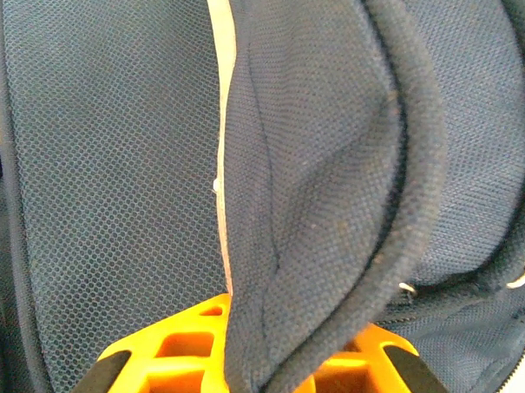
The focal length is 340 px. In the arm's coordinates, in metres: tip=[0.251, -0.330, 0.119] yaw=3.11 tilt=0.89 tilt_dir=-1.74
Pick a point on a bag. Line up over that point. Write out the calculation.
Bag: at (323, 177)
Going straight down, the gripper lands at: (252, 306)
Error right in the picture ~ 0.003 m
Error up in the picture ~ 0.017 m
Picture right, in the arm's axes = (cos(yaw), sin(yaw)) = (cos(3.11), sin(3.11)) = (-1.000, 0.032)
Picture up, in the arm's axes = (-sin(yaw), cos(yaw)) = (-0.032, -1.000)
Move = error right * picture right + error up * picture up = 0.003 * (-1.000, 0.032) + 0.017 * (-0.032, -1.000) = (-0.004, -0.017) m
New position = tip + move = (0.251, -0.330) + (-0.004, -0.017) = (0.247, -0.347) m
Distance to move = sqrt((-0.004)**2 + (-0.017)**2) = 0.017 m
Lined up before moving (within 0.02 m)? 0.017 < 0.02, so yes
